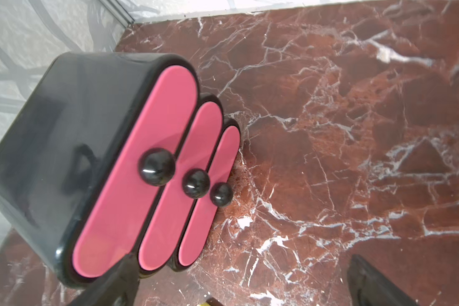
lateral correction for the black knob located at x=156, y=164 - Left
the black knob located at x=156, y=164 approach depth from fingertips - 8 centimeters
